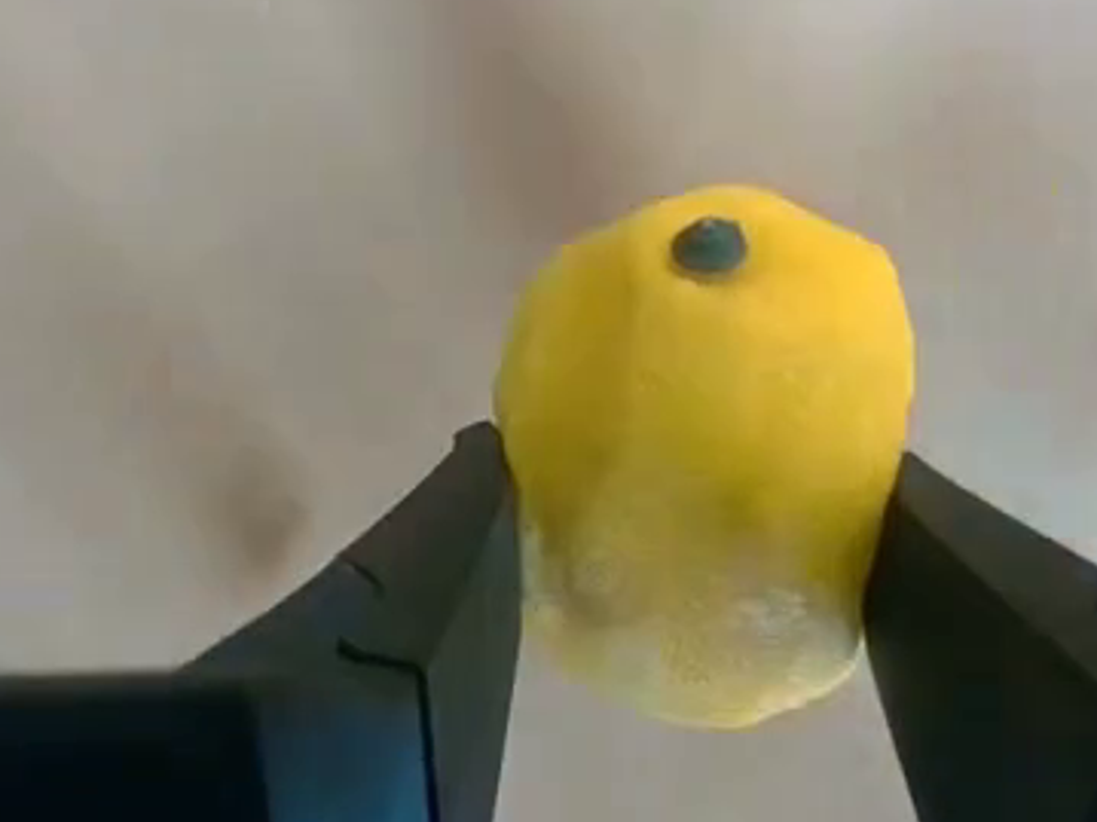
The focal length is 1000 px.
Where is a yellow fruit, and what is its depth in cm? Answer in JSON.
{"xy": [710, 365], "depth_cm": 9.2}
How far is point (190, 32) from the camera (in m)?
0.166
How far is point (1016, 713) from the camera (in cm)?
7.0
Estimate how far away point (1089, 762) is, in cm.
6.2
